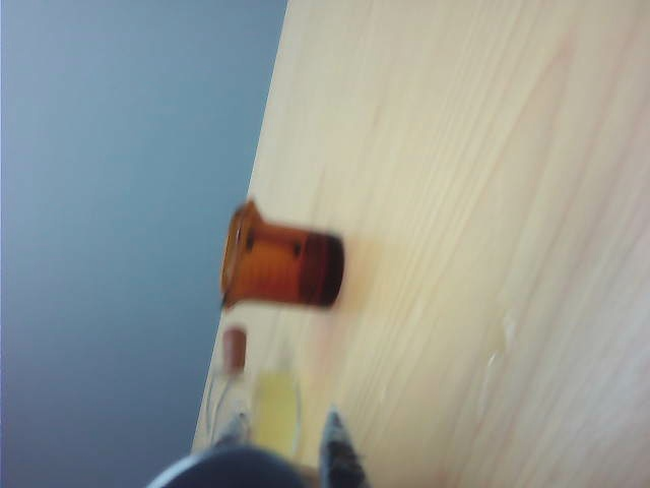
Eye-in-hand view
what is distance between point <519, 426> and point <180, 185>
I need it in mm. 650 mm
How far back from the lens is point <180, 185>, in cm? 70 cm
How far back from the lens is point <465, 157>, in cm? 17 cm
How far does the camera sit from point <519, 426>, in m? 0.12 m
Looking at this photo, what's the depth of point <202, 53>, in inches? 25 in
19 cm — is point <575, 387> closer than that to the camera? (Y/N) Y
